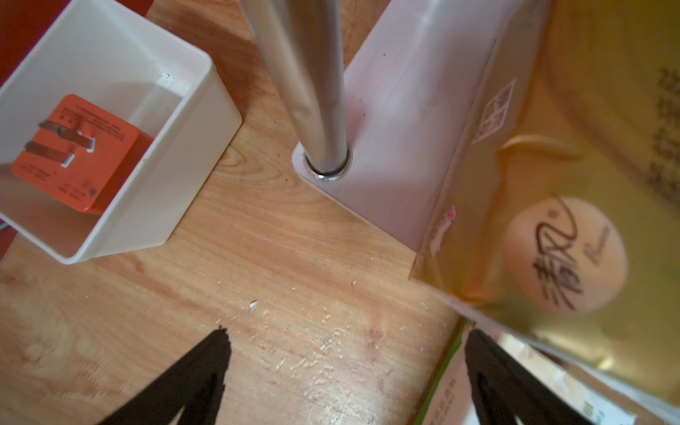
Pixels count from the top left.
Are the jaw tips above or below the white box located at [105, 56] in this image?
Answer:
below
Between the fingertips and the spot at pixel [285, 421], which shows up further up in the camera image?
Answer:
the fingertips
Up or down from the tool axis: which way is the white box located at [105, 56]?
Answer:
up
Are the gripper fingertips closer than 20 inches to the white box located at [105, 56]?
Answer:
yes
